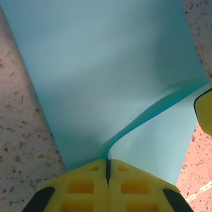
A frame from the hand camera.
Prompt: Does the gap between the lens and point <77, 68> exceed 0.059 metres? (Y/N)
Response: Y

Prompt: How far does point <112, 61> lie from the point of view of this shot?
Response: 0.093 metres

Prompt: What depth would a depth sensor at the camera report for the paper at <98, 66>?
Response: 0.091 metres

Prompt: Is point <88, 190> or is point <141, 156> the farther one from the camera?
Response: point <141, 156>

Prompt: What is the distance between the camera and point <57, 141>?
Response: 0.088 metres

